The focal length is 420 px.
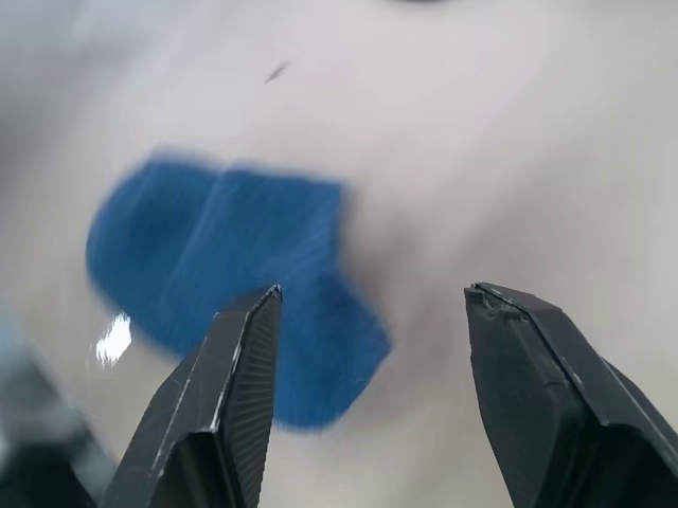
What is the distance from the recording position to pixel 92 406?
0.178 metres

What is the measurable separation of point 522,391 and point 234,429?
47 millimetres

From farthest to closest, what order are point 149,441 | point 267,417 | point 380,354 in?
point 380,354, point 267,417, point 149,441

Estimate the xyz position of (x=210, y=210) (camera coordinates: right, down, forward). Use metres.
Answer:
(-0.053, -0.019, 0.180)

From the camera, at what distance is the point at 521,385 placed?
0.069m

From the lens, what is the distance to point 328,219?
0.542 feet

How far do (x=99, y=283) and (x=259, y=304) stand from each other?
0.481 ft

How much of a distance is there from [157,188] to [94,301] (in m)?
0.061

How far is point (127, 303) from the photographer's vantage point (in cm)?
18.6

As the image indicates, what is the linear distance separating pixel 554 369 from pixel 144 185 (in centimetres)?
19.0

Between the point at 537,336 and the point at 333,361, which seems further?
the point at 333,361

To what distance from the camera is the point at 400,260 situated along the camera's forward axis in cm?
15.5

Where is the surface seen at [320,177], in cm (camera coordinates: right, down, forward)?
(-0.5, -3.3, 18.2)

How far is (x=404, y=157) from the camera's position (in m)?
0.177

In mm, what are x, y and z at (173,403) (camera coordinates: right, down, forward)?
(-24, 22, 62)

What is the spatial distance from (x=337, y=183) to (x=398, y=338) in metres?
0.074

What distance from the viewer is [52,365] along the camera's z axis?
0.192 metres

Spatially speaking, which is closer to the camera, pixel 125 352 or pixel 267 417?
pixel 267 417

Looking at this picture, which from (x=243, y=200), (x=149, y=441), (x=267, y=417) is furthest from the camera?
(x=243, y=200)

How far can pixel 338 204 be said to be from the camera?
0.172 m

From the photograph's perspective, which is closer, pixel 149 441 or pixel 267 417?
pixel 149 441

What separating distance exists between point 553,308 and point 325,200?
0.108 meters

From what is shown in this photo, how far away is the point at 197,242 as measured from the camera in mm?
177
